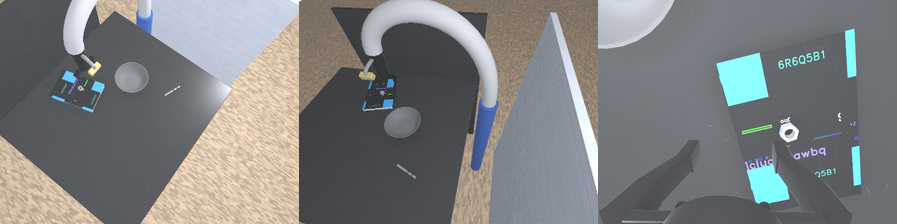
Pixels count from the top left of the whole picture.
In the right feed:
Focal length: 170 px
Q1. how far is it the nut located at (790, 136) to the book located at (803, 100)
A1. 45 mm

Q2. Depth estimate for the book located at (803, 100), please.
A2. 195 mm

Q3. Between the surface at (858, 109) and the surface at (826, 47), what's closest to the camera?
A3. The surface at (826, 47)

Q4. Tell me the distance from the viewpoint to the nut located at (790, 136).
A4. 203 mm

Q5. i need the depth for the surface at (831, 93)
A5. 193 mm

